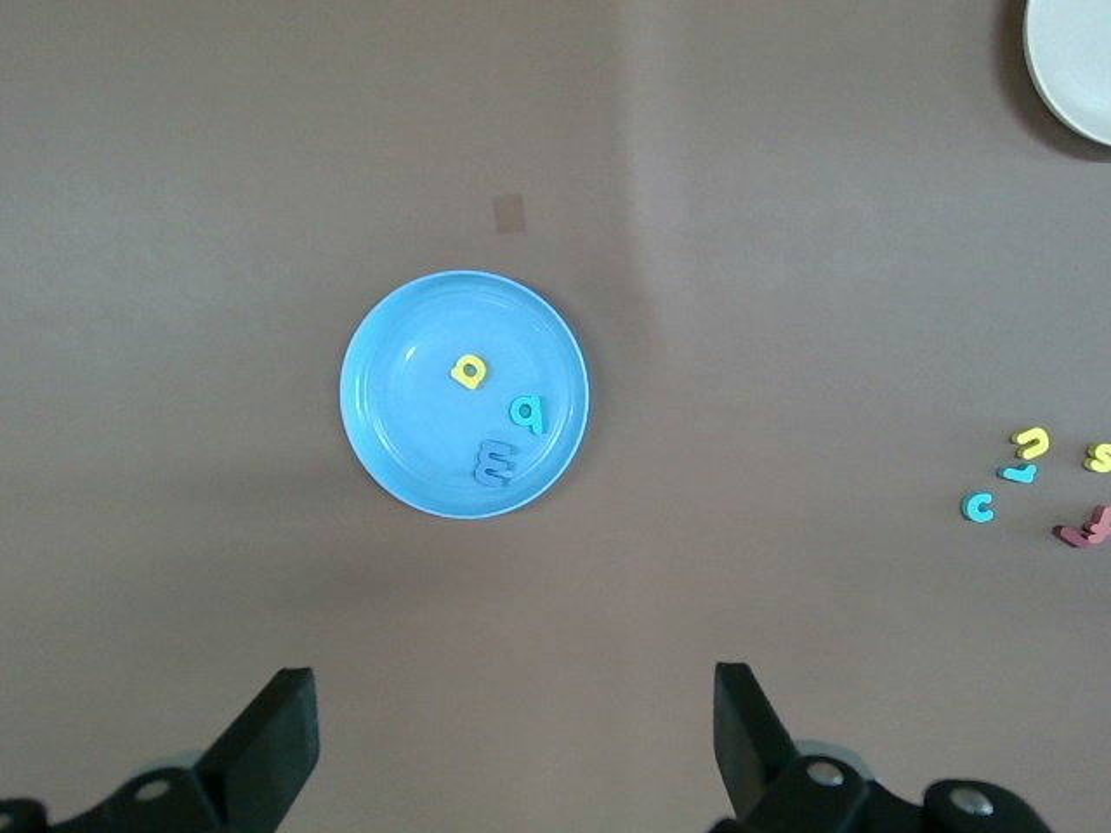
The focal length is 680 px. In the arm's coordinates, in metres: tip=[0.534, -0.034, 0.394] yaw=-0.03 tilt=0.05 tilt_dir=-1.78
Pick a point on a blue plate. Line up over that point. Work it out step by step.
Blue plate: pixel (464, 391)
Where the gripper would land: (552, 436)
Gap right in the image ≈ -0.072 m
Gap up in the image ≈ 0.038 m
Image right, in the arm's axes = (cos(yaw), sin(yaw)) = (cos(-0.03), sin(-0.03)) = (1.000, -0.030)
Image up, in the arm's axes = (-sin(yaw), cos(yaw)) = (0.030, 1.000)
Move = gap right × image right + gap up × image up = -0.072 × (1.000, -0.030) + 0.038 × (0.030, 1.000) = (-0.071, 0.040) m
New position = tip + move = (0.534, -0.034) + (-0.071, 0.040) = (0.463, 0.006) m
Distance to move = √((-0.071)² + 0.040²) = 0.081 m
Lined up before the move (within 0.02 m)? 0.081 ≥ 0.02, so no
